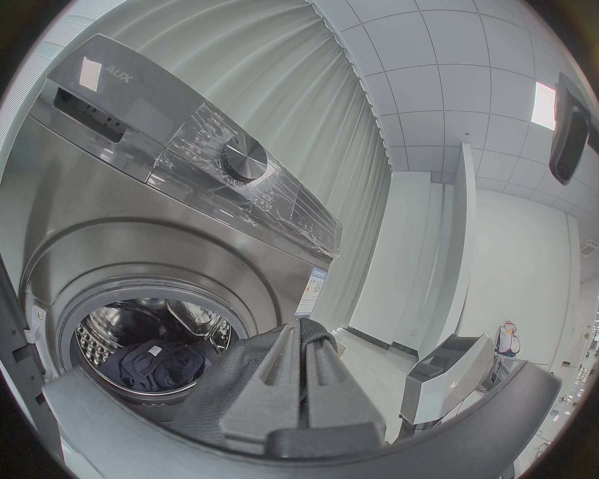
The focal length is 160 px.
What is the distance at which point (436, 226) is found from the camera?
208.9 cm

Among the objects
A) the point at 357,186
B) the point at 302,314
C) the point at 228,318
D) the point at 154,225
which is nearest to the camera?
the point at 154,225

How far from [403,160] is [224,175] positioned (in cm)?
316.7

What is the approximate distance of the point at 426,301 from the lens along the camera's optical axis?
1.885 meters

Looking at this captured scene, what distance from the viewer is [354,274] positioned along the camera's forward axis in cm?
198.3

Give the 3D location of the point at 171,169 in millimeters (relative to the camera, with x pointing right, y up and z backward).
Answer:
(-127, 69, -127)

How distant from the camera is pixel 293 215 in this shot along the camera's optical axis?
0.257m

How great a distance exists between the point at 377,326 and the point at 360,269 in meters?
0.908

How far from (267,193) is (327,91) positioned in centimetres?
139.2

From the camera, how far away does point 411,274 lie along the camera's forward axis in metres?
2.029

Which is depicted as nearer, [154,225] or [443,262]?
[154,225]

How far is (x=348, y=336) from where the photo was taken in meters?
2.021

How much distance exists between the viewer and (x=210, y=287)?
19.5 centimetres

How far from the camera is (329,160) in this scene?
1.166m

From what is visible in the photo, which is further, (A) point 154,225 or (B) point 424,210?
(B) point 424,210

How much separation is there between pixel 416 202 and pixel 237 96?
9.231 feet

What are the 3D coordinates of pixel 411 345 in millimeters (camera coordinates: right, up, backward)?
(1636, -1550, -1779)

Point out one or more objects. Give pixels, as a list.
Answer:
- cloth (218, 387)
